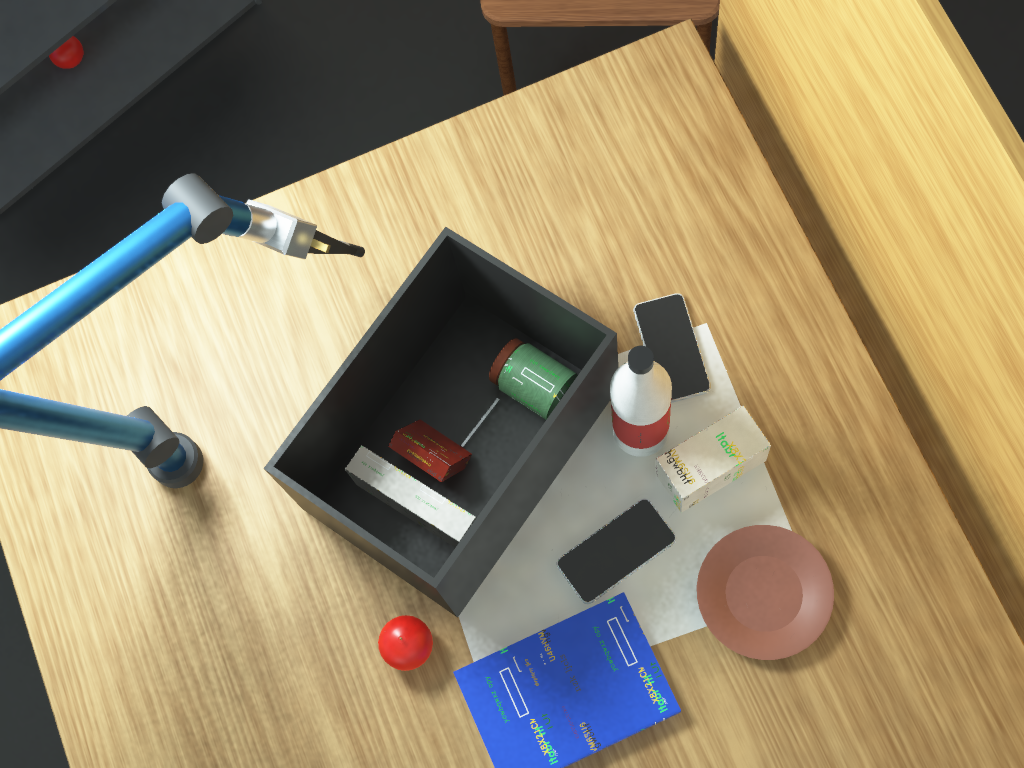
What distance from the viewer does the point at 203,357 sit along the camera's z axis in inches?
82.64

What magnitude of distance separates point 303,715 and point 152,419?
429mm

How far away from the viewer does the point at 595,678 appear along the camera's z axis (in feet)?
6.225

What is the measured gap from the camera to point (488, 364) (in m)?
2.057

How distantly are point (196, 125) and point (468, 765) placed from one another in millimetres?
1807

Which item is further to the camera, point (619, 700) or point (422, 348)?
point (422, 348)

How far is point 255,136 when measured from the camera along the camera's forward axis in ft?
10.540

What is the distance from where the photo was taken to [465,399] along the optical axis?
204.5cm

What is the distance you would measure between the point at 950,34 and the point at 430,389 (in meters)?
0.854

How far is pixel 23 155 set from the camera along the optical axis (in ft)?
10.587

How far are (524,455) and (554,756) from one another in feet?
1.287

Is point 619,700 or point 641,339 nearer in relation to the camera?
point 619,700

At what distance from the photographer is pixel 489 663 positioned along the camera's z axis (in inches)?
75.36

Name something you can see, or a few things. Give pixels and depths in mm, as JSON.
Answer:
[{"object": "phone", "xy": [673, 344], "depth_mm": 2038}, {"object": "box", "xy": [409, 496], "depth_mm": 1920}]

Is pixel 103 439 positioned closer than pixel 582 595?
Yes

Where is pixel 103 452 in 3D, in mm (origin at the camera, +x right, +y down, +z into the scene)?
(-566, 95, 2068)

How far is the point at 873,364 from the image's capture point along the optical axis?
2.015 metres

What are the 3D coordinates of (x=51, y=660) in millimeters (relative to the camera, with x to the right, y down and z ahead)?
(-612, 367, 1985)
